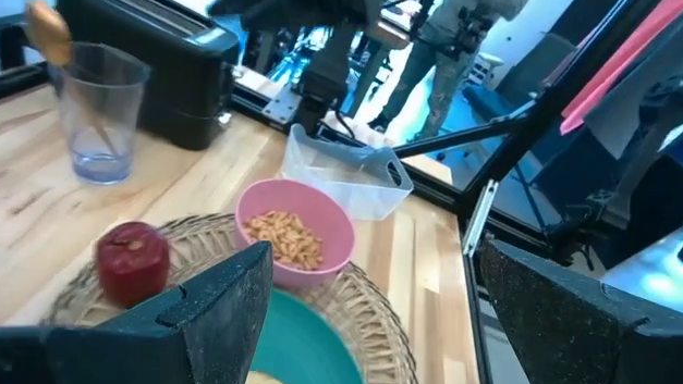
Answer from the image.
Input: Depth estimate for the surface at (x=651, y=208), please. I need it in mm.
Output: Around 2799 millimeters.
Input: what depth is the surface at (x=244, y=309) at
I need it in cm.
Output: Around 8.3 centimeters.
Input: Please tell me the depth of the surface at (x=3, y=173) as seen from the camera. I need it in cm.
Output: Around 39.7 centimeters.
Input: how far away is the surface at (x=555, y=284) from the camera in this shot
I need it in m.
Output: Around 0.074 meters.
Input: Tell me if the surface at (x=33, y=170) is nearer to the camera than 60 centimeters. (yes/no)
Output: Yes.
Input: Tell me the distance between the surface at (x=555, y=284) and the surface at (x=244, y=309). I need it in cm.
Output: Around 7.0 centimeters.
